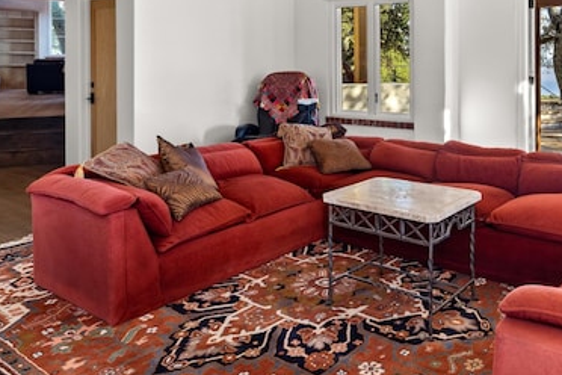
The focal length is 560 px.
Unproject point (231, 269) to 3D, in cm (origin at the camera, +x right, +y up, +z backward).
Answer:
(-30, -51, -365)

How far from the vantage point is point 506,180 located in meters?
3.91

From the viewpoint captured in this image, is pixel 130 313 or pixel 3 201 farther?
pixel 3 201

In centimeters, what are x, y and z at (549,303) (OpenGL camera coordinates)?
(69, -30, -140)

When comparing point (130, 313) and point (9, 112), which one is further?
point (9, 112)

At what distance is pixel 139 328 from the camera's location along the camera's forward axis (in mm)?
3010

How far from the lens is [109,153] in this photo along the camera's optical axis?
11.8 ft

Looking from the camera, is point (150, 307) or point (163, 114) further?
point (163, 114)

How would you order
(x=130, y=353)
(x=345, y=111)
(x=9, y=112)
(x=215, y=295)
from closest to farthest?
(x=130, y=353)
(x=215, y=295)
(x=345, y=111)
(x=9, y=112)

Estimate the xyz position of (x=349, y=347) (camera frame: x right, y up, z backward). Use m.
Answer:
(0.33, -0.75, -2.71)

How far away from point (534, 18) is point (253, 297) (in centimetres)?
414

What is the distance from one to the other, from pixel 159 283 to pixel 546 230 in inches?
87.6

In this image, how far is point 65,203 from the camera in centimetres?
324

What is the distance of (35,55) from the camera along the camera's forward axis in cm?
1288

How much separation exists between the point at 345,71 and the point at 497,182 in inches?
134

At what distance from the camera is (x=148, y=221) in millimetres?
3162

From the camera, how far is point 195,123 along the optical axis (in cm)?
636

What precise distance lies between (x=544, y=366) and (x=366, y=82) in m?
5.69

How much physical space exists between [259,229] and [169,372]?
138 cm

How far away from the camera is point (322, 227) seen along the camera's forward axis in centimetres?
437

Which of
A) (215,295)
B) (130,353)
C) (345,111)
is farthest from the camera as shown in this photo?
(345,111)

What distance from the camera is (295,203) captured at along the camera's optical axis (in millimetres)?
4145

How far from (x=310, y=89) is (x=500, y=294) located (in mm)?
3916
